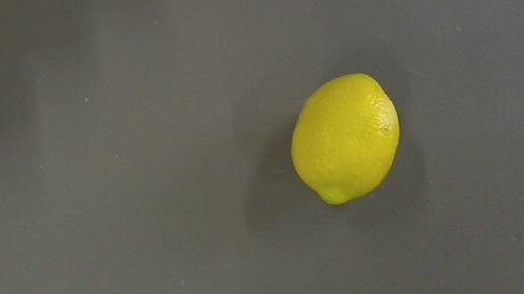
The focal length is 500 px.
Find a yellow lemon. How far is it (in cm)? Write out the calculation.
Pixel: (347, 132)
Edge pixels: (304, 180), (388, 96)
Apparent span = sqrt((388 - 304)**2 + (180 - 96)**2) = 119 px
Actual span ~ 8.1 cm
Depth = focal length * actual span / apparent span = 500 * 8.1 / 119 = 34.0 cm
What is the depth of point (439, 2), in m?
0.393
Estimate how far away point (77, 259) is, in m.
0.359
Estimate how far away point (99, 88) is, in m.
0.379
